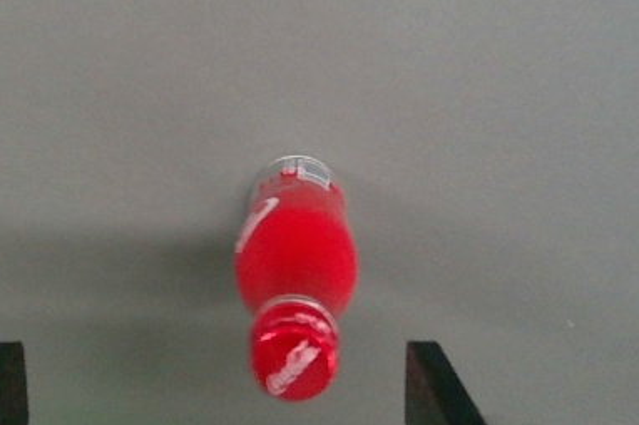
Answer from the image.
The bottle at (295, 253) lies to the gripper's right.
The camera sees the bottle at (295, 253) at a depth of 0.237 metres.
